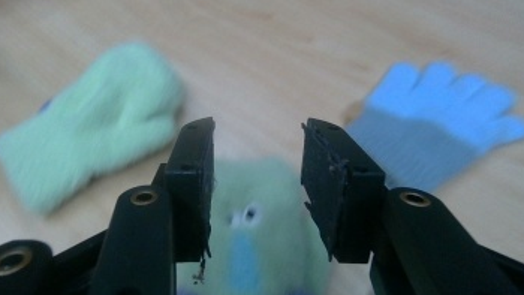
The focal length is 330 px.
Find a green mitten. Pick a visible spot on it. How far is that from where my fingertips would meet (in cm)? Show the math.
Where the fingertips would meet: at (252, 150), depth ≈ 11.2 cm
Green mitten: at (105, 123), depth ≈ 18.5 cm
Forward = object depth - fingertip depth = 18.5 - 11.2 = 7.3 cm
Right of the fingertips ≈ -7.8 cm
Down from the fingertips ≈ -1.1 cm
Distance = sqrt(forward^2 + right^2 + down^2) = sqrt(7.3^2 + (-7.8)^2 + (-1.1)^2) = 10.7 cm
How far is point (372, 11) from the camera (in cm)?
28.6
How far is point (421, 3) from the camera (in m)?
0.294
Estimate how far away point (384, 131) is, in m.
0.193
